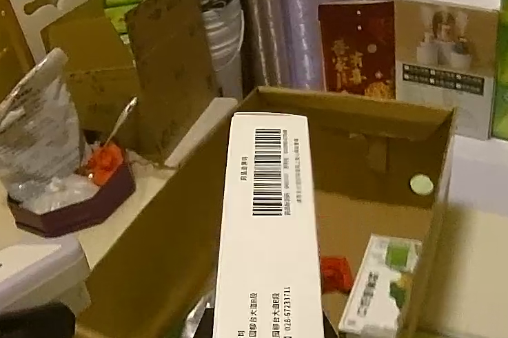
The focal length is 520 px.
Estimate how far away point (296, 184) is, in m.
0.129
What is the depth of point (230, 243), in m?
0.116
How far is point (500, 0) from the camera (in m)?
0.538
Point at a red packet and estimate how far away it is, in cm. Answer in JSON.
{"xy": [358, 32], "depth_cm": 62.7}
